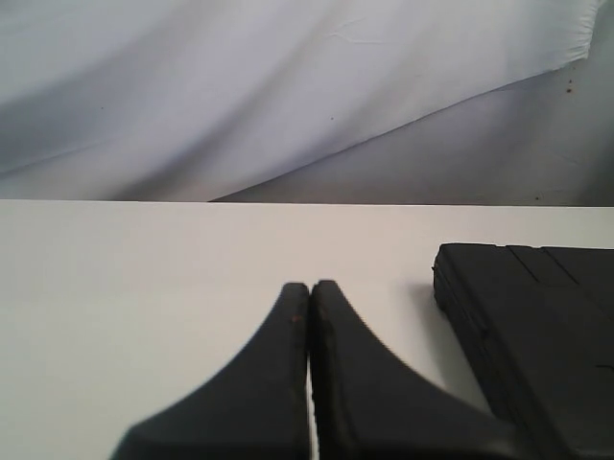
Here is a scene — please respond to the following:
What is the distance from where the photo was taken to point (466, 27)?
901mm

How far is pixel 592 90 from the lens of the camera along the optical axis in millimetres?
998

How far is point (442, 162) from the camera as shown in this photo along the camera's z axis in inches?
40.18

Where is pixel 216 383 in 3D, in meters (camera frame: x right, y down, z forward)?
(-0.013, 0.026, 0.070)

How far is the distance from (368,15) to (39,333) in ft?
2.375

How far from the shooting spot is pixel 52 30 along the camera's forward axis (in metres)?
0.786

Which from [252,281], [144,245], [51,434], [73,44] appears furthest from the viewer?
[73,44]

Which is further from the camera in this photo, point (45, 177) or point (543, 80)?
point (543, 80)

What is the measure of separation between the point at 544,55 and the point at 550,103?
0.104 metres

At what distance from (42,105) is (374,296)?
680mm

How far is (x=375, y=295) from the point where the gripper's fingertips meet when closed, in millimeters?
398

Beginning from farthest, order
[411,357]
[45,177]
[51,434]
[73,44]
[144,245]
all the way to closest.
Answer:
[45,177] > [73,44] > [144,245] > [411,357] > [51,434]

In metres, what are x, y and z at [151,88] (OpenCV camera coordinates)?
(-0.274, -0.214, 0.845)

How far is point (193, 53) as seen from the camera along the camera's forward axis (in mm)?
832

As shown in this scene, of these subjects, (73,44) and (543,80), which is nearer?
(73,44)

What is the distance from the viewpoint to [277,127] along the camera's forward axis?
916 millimetres

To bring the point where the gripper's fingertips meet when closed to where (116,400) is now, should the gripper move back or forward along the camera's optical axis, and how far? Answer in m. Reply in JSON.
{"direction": "forward", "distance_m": 0.244}

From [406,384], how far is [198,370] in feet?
1.172

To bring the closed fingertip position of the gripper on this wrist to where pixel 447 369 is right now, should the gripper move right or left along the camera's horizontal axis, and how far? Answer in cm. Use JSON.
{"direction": "right", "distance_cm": 12.1}

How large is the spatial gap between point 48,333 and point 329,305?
16.23 inches

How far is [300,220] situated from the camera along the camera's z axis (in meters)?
0.661

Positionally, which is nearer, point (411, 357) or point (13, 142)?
point (411, 357)

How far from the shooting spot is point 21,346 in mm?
409

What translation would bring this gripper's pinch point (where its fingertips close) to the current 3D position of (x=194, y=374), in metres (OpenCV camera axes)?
(-0.093, 0.104, 0.270)

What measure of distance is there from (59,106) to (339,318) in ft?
2.892

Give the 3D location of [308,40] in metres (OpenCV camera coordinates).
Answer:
(0.006, -0.305, 0.858)

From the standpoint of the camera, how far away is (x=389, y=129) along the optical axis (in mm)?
962
